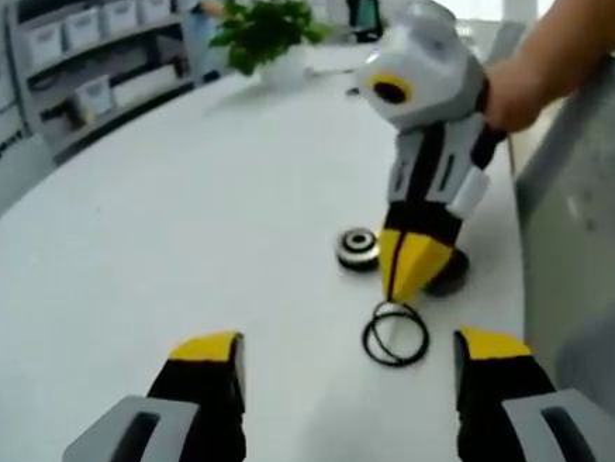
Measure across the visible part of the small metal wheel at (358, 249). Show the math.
Physical size ≈ 3.7 cm
Opposite edges: (358, 228), (358, 271)
Size in pixels = 271 - 228 = 43 px
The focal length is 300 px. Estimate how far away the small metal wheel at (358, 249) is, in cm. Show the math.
Distance = focal length * physical size / size in pixels = 300 * 3.7 / 43 = 25.8 cm
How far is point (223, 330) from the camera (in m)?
0.201
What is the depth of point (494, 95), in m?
0.193
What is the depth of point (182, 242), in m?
0.296
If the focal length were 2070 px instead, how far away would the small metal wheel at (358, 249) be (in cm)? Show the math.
Distance = focal length * physical size / size in pixels = 2070 * 3.7 / 43 = 178.1 cm
